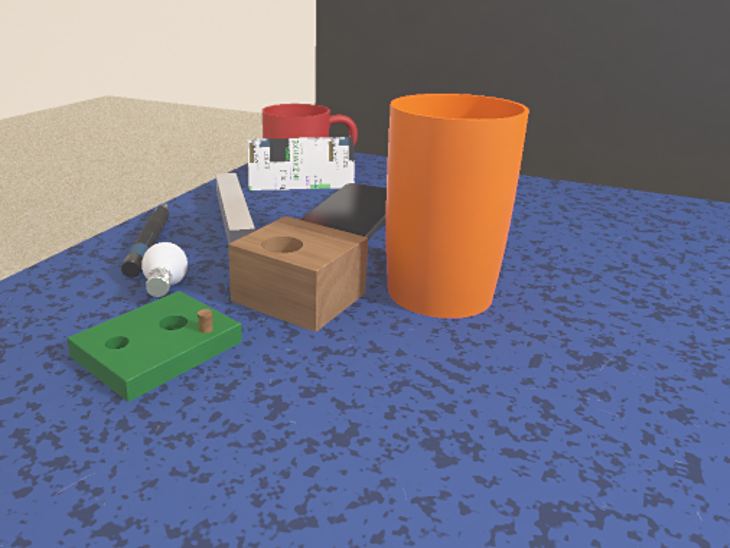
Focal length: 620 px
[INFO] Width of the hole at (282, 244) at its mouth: 30 millimetres
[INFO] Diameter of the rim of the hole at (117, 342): 15 millimetres
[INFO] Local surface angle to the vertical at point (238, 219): 90°
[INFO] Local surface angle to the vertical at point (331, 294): 0°
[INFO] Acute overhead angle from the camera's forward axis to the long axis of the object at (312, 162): 78°
